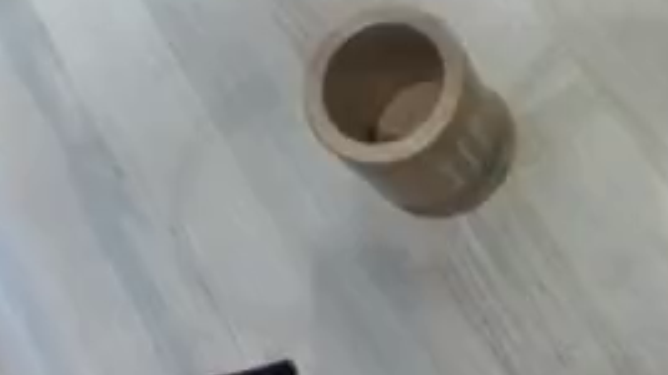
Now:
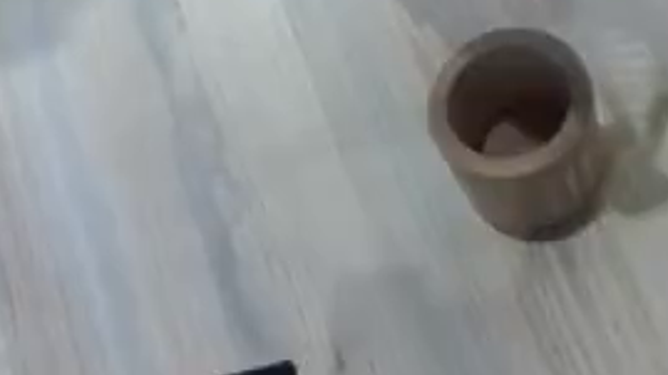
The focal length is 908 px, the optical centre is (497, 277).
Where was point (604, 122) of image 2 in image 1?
[490, 83]
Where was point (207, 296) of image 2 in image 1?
[135, 333]
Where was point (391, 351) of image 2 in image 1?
[324, 353]
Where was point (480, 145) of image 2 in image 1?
[371, 130]
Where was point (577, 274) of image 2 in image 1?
[492, 240]
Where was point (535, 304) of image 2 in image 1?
[456, 279]
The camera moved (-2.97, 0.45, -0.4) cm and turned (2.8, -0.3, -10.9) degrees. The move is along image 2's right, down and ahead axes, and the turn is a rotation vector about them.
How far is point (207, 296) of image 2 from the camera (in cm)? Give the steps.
Match in image 1: (135, 333)
Lens distortion: small
With the camera's turn undone = (135, 333) rotated by (-2.8, 0.3, 10.9) degrees = (131, 308)
Parallax in x = 131 − 207 = -76 px
Pixels from centre = 131 − 497 = -366 px
Depth = (focal length × move right − pixels from centre × move ahead) ÷ parallax = (908 × (-2.97) − (-366) × (-0.4)) ÷ (-76) = (-2696.76 − 146.4) ÷ (-76) = -2843.16 ÷ (-76) = 37.4 cm
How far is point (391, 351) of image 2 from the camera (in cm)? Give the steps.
Match in image 1: (324, 353)
Lens distortion: small
With the camera's turn undone = (324, 353) rotated by (-2.8, 0.3, 10.9) degrees = (313, 364)
Parallax in x = 313 − 391 = -78 px
Pixels from centre = 313 − 497 = -184 px
Depth = (focal length × move right − pixels from centre × move ahead) ÷ parallax = (908 × (-2.97) − (-184) × (-0.4)) ÷ (-78) = (-2696.76 − 73.6) ÷ (-78) = -2770.36 ÷ (-78) = 35.5 cm
